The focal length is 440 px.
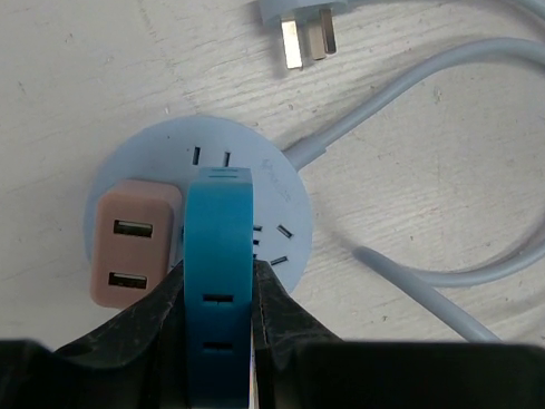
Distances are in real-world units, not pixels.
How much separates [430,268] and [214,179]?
0.164 m

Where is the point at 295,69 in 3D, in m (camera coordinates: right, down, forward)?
(0.011, -0.064, 0.212)

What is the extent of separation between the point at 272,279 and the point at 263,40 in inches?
5.11

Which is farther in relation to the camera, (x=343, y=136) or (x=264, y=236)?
(x=343, y=136)

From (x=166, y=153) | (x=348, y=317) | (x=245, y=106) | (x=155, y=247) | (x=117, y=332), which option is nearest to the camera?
(x=117, y=332)

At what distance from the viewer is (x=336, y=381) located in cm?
3.2

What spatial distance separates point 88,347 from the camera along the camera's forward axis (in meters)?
0.074

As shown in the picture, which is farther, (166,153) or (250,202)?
(166,153)

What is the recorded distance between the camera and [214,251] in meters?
0.101

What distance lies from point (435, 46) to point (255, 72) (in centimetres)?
8.8

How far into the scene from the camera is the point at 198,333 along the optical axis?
0.291 ft

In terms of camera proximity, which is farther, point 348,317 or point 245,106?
point 348,317

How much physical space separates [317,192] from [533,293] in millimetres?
137

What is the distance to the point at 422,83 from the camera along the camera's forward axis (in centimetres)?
22.2

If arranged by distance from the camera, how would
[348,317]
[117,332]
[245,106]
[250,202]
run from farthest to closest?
1. [348,317]
2. [245,106]
3. [250,202]
4. [117,332]

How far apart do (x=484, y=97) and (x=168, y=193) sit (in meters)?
0.167

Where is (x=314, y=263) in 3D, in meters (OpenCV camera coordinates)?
(0.022, 0.031, 0.229)

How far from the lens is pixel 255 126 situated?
214 mm

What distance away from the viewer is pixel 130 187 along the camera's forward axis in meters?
0.153

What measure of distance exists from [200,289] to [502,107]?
0.197m

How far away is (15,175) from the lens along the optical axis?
0.201 m

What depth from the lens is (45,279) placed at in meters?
0.210

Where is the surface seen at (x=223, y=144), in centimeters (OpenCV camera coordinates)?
(-2.1, -2.5, 18.4)
